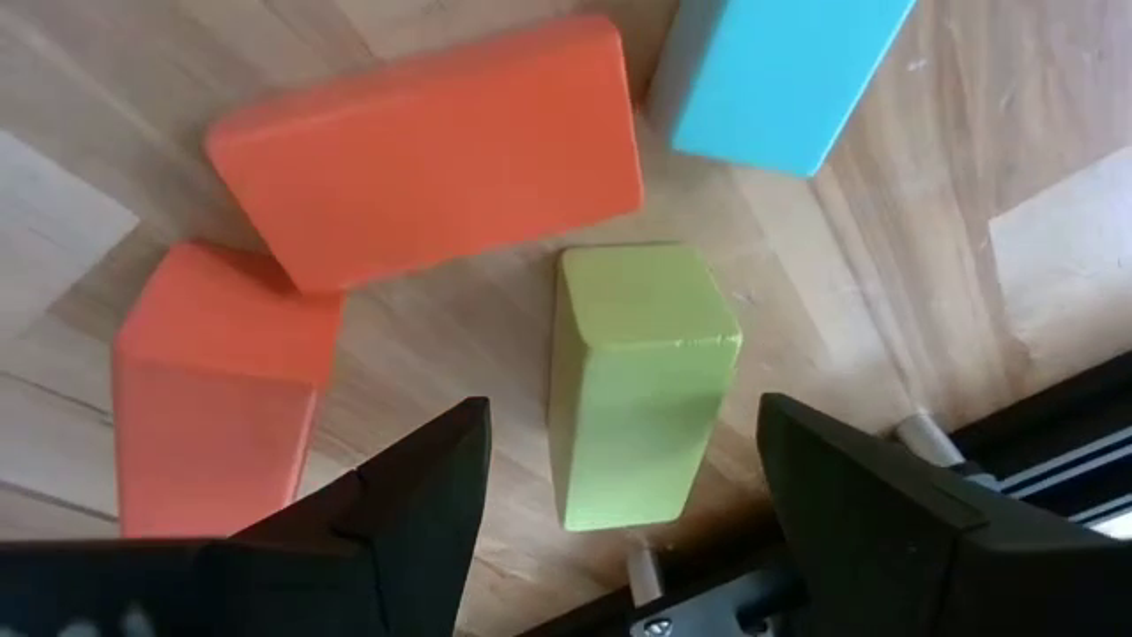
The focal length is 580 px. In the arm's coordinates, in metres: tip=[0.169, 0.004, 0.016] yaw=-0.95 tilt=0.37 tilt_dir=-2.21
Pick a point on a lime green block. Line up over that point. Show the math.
Lime green block: at (646, 328)
Where the gripper would land: (633, 417)
Offset right in the picture: about 0.002 m
Offset up in the picture: about 0.018 m
Picture right, in the arm's axes = (cos(yaw), sin(yaw)) = (cos(-0.95), sin(-0.95)) = (0.582, -0.813)
Picture up, in the arm's axes = (-sin(yaw), cos(yaw)) = (0.813, 0.582)
Move = offset right * picture right + offset up * picture up = 0.002 * (0.582, -0.813) + 0.018 * (0.813, 0.582) = (0.016, 0.009) m
Target = tip + move = (0.169, 0.004) + (0.016, 0.009) = (0.185, 0.013) m
Distance to move = sqrt(0.016^2 + 0.009^2) = 0.018 m
Lined up before moving (within 0.02 m)? 0.018 < 0.02, so yes
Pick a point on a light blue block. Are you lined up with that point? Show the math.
Light blue block: at (768, 61)
Where the gripper would land: (633, 417)
Offset right in the picture: about 0.020 m
Offset up in the picture: about 0.058 m
Picture right, in the arm's axes = (cos(yaw), sin(yaw)) = (cos(-0.95), sin(-0.95)) = (0.582, -0.813)
Picture up, in the arm's axes = (-sin(yaw), cos(yaw)) = (0.813, 0.582)
Move = offset right * picture right + offset up * picture up = 0.020 * (0.582, -0.813) + 0.058 * (0.813, 0.582) = (0.059, 0.017) m
Target = tip + move = (0.169, 0.004) + (0.059, 0.017) = (0.228, 0.021) m
Distance to move = sqrt(0.059^2 + 0.017^2) = 0.061 m
Lined up (within 0.02 m)? 0.061 >= 0.02, so no
